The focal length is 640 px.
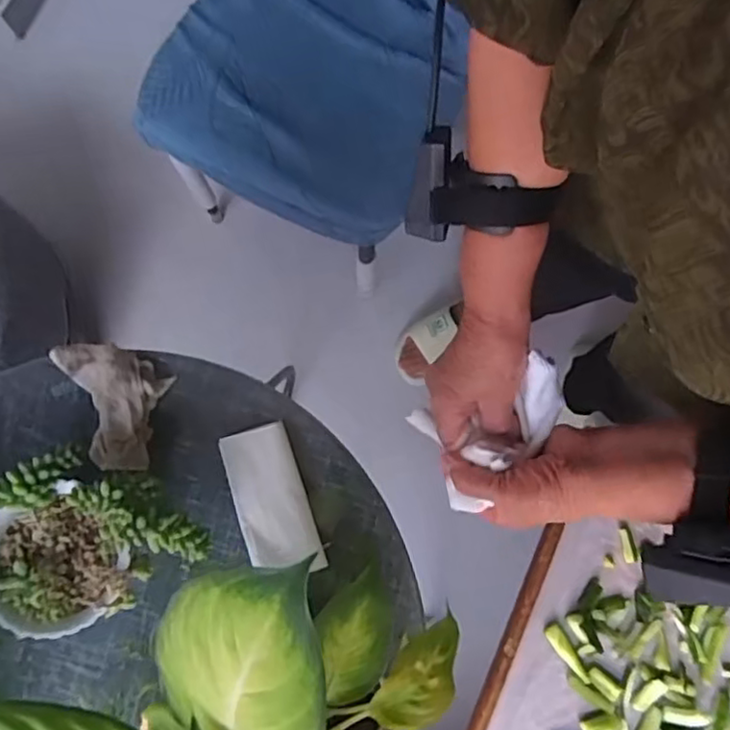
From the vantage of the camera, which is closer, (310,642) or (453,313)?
(310,642)

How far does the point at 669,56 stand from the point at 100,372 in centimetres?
54.5

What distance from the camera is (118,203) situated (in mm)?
1511

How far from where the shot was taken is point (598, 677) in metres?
0.634

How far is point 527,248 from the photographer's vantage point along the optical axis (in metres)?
0.385

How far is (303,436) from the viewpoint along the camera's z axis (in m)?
0.625

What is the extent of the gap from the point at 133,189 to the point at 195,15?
2.456 feet

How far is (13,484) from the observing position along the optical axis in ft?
1.666

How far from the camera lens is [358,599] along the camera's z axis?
0.361 m

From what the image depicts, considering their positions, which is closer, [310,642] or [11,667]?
[310,642]

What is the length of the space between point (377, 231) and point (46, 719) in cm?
63.1

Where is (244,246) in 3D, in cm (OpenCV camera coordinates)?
(-30.6, -30.2, 161.9)

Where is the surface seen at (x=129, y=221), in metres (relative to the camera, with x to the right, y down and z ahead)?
(-0.564, -0.345, 1.530)

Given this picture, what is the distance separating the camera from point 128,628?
60.5cm

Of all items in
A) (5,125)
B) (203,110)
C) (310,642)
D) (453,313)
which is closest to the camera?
(310,642)

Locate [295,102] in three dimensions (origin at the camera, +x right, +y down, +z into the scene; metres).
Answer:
(-0.091, -0.343, 0.825)

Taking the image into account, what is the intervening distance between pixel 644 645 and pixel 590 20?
61.4cm

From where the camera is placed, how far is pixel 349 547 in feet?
1.990

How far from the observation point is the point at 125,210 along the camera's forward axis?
152.3 centimetres

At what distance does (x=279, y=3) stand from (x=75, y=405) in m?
0.595

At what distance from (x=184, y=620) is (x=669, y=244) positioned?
0.783ft

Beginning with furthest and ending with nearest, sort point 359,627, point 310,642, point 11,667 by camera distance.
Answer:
point 11,667 → point 359,627 → point 310,642

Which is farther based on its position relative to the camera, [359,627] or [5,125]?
[5,125]
